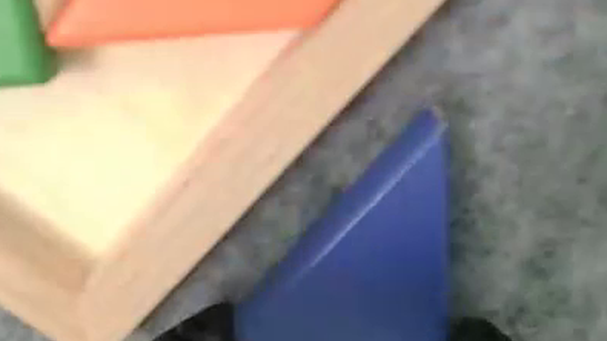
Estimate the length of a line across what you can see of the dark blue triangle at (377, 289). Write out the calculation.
Real size ≈ 3.0 cm
Endpoints: (256, 288), (449, 290)
Size in pixels = √((449 − 256)² + (290 − 288)²) = 193 px
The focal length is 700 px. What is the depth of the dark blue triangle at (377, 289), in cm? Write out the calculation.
Depth = focal length × real size ÷ size in pixels = 700 × 3.0 ÷ 193 = 10.9 cm
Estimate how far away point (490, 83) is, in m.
0.099
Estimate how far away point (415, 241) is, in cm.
9.9
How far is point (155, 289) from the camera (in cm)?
10.4
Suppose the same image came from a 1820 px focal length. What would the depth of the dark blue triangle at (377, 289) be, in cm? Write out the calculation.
Depth = focal length × real size ÷ size in pixels = 1820 × 3.0 ÷ 193 = 28.3 cm
